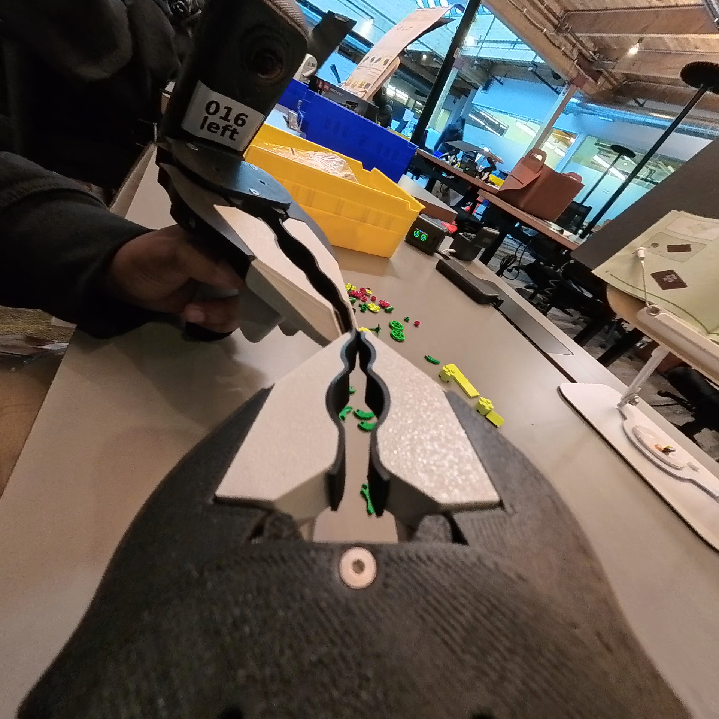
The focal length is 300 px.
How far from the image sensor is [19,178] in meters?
0.192

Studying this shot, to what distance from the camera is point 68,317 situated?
0.663 feet

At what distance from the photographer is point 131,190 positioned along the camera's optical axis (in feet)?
1.471

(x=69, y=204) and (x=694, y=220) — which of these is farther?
(x=694, y=220)

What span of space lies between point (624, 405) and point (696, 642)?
1.015ft

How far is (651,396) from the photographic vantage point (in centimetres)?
258.3

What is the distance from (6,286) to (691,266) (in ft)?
1.968

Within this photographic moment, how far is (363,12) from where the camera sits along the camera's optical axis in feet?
15.897

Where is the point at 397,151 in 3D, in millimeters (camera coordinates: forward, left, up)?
(781, -98, 538)

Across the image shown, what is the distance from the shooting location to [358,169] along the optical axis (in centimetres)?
61.8

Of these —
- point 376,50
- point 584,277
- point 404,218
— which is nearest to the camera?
point 404,218

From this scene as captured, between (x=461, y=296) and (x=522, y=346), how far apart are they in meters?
0.142

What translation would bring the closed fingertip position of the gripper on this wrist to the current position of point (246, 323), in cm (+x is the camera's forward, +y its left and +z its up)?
(2.9, 6.8, 0.7)

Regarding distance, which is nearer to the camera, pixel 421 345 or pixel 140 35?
pixel 421 345

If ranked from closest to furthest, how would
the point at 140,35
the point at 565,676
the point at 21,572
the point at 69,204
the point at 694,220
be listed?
the point at 565,676 < the point at 21,572 < the point at 69,204 < the point at 694,220 < the point at 140,35

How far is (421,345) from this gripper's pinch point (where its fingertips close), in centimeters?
23.5

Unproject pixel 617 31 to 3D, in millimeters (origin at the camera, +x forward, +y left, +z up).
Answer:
(4621, -3950, 5023)

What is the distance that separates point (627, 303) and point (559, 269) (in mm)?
1749

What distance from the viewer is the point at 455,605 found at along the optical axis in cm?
4.6

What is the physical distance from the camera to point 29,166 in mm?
202

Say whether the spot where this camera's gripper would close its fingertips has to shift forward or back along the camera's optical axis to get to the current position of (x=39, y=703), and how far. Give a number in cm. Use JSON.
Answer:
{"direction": "back", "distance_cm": 11.3}

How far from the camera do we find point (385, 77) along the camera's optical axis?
1034mm

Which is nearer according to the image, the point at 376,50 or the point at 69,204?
the point at 69,204

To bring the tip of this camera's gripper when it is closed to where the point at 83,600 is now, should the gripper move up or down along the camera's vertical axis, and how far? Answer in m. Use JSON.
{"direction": "down", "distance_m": 0.111}

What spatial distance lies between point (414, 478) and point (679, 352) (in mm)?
407

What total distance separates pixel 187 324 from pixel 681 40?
26.073 ft

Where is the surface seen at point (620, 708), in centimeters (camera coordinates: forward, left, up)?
(3.7, -3.2, -4.3)
